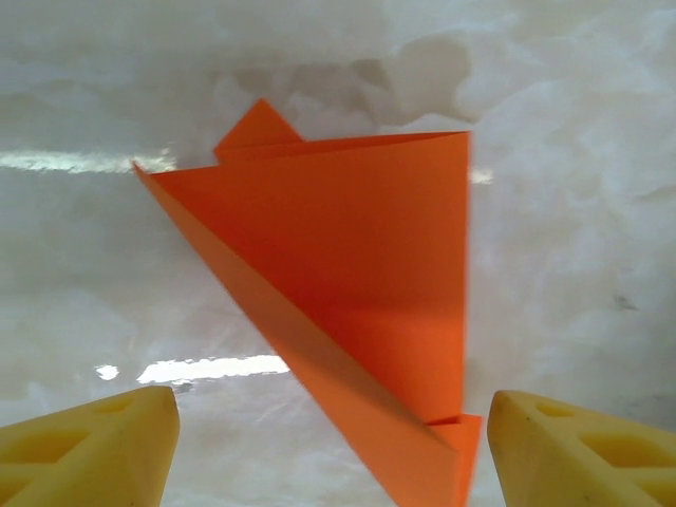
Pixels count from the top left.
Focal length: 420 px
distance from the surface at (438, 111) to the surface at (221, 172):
74 mm.
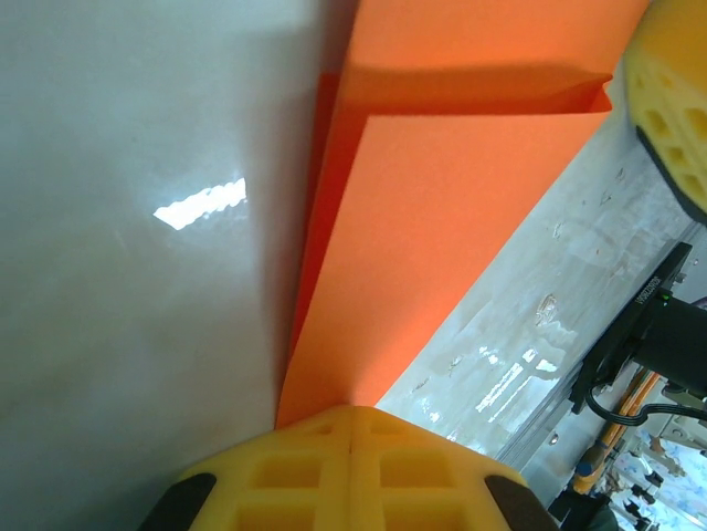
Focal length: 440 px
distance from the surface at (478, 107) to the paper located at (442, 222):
20 mm.
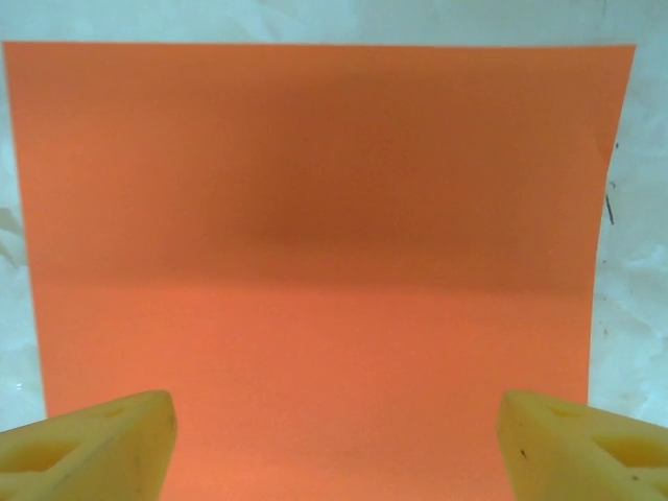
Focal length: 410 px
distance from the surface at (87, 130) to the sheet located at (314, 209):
76 mm.
